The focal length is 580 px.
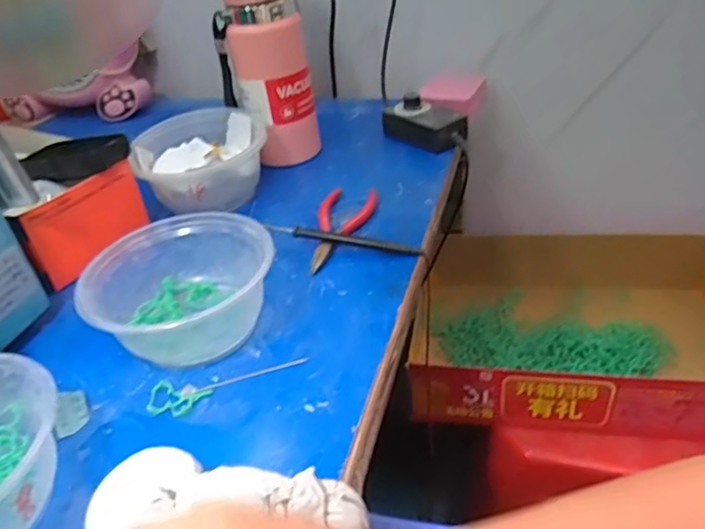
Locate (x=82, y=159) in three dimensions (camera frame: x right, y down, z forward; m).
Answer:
(-0.231, -0.090, 0.498)

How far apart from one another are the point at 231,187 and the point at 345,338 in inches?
9.04

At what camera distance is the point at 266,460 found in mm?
341

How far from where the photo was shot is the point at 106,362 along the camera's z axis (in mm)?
427

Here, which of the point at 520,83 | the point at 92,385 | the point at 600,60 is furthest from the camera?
the point at 520,83

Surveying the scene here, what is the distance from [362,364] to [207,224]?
0.558 ft

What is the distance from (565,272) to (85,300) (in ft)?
2.194

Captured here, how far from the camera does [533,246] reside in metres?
0.820

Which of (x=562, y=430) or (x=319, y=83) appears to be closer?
(x=562, y=430)

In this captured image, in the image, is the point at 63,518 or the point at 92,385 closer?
the point at 63,518

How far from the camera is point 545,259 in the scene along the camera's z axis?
83.0 cm

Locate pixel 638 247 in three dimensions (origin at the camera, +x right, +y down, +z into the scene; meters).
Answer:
(0.390, -0.023, 0.792)

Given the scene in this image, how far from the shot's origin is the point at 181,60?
2.921 ft

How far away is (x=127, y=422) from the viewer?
14.78 inches

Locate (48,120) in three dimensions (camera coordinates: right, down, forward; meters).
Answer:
(-0.445, -0.211, 0.849)

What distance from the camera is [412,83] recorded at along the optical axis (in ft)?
2.607

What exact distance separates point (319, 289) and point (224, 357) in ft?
0.312

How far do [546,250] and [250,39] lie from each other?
0.494 m

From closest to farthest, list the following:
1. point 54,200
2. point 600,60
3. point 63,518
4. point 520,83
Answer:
point 63,518 → point 54,200 → point 600,60 → point 520,83

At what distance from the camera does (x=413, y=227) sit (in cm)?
51.7

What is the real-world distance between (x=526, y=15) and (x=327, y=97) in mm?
294

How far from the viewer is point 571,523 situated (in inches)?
9.86

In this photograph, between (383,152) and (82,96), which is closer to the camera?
(383,152)
